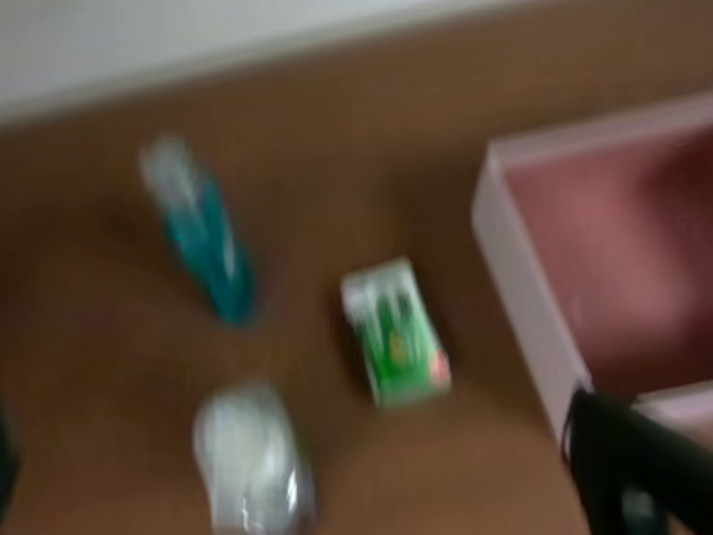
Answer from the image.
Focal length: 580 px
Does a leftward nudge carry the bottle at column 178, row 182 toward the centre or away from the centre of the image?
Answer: away from the centre
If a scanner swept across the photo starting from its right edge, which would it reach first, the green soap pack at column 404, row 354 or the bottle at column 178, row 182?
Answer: the green soap pack
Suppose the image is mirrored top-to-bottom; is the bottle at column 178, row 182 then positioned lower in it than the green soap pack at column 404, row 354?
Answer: yes
